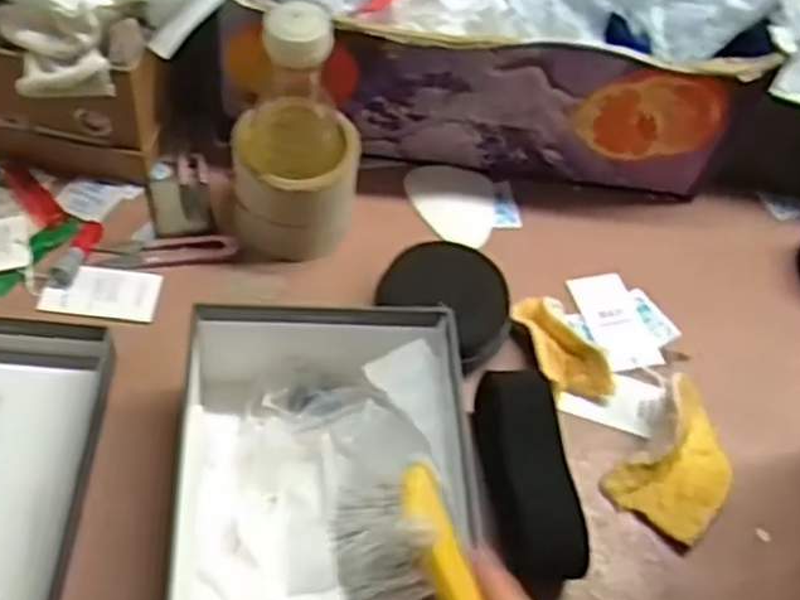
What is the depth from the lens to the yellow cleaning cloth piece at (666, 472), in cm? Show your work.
Edges: (697, 389), (616, 508)
Actual size parallel to the image plane ≈ 9.2 cm
Size in pixels = √((697 - 616)² + (508 - 389)²) = 144 px
Focal length ≈ 870 px
Depth = focal length · actual size / size in pixels = 870 · 9.2 / 144 = 55.6 cm
